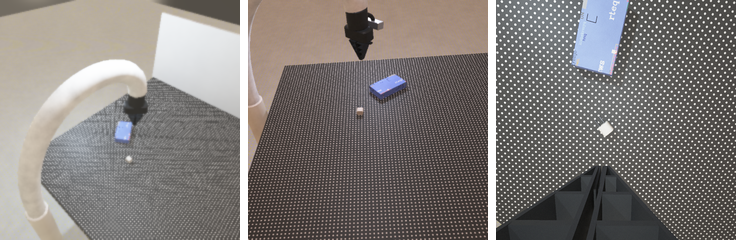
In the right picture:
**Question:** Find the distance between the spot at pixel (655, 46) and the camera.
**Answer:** 12.1in

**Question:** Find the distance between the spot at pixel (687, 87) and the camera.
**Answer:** 12.7in

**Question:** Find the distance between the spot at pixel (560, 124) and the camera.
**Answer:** 13.3in

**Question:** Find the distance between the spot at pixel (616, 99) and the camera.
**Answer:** 12.9in

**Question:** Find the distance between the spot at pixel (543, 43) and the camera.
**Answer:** 12.0in

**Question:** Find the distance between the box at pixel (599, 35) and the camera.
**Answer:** 10.9in

